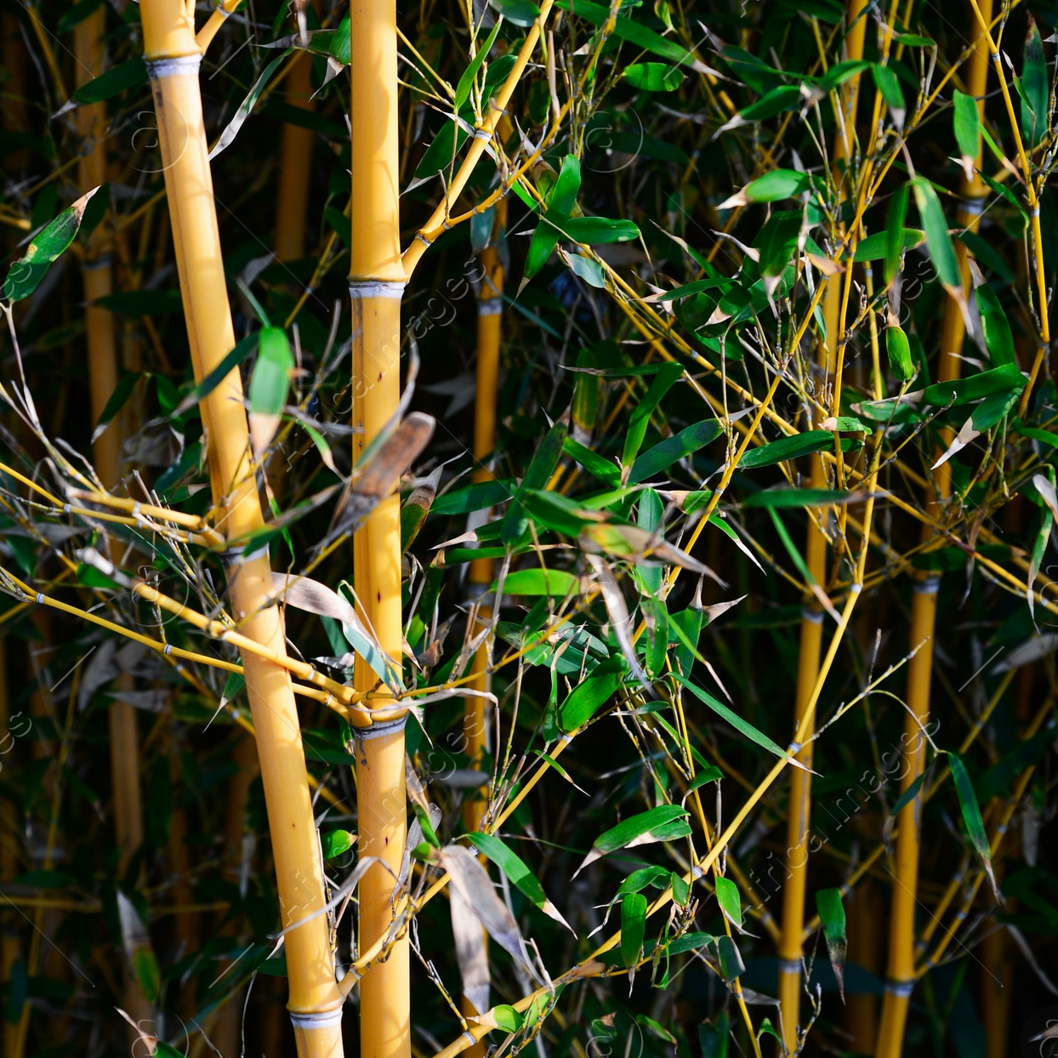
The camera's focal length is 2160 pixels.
- Which has the lower depth value, the bamboo stalk at (219,342) or the spot at (1025,901)?
- the bamboo stalk at (219,342)
- Depth comparison between the curled dry leaf at (380,470) and the spot at (97,689): which is farther?
- the spot at (97,689)
- Tell me if the spot at (1002,1051) is nearer to the camera than 60 cm.
- no
- Depth reading at the spot at (376,56)?
- roughly 110 cm
- What's the 3D distance the curled dry leaf at (380,470) to the bamboo stalk at (219,342)?
- roughly 17 cm
- Between the spot at (376,56) and the spot at (97,689), what's the distance?
- roughly 66 cm
- Now find how far the spot at (1025,901) is from the spot at (1002,1051).
- roughly 18 cm
